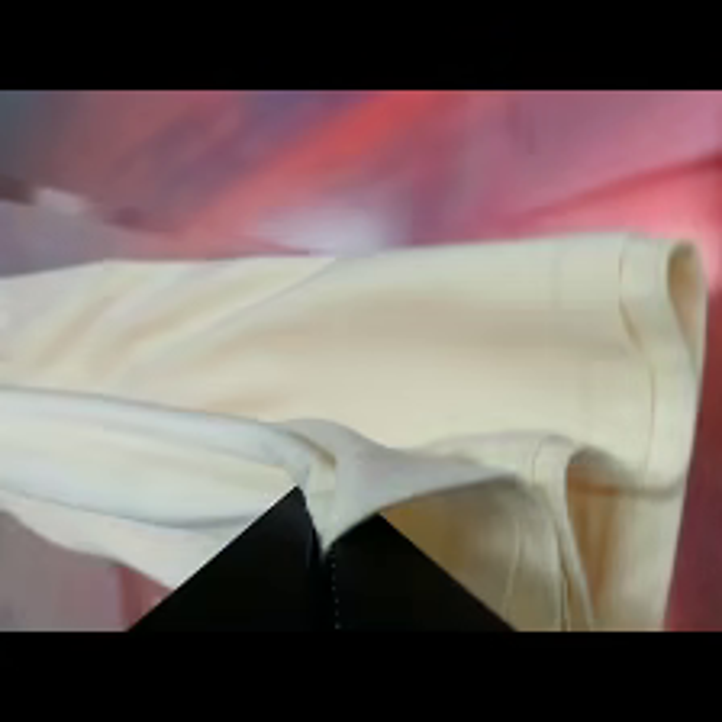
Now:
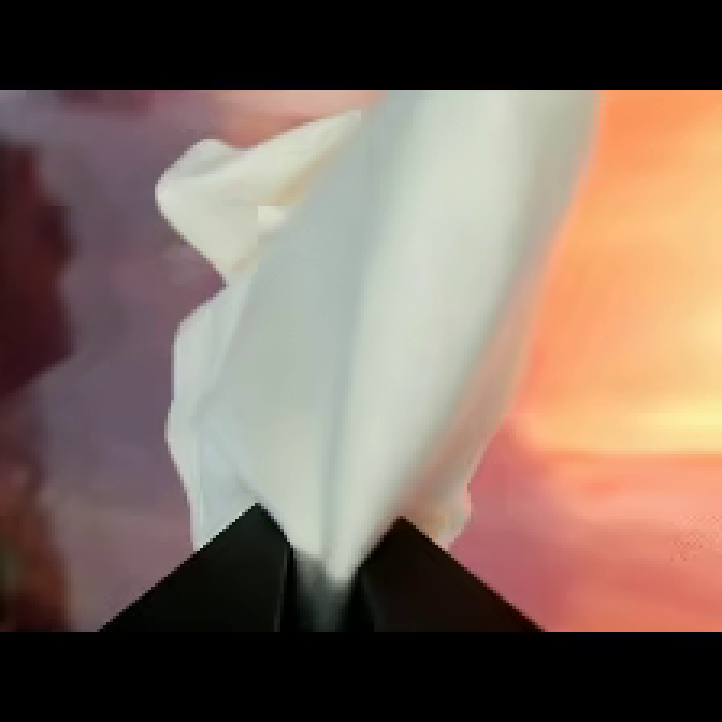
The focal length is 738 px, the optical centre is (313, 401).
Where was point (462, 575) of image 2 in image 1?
on the gripper
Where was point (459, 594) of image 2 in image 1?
on the gripper
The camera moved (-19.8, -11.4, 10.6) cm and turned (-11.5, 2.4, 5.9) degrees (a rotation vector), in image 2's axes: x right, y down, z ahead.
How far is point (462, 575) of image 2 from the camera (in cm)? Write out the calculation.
Same point in image 1: it moves with the camera, so can't triangulate
Depth by eye ≈ 13.9 cm
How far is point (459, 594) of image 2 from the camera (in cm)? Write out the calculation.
Same point in image 1: it moves with the camera, so can't triangulate
Depth by eye ≈ 13.4 cm
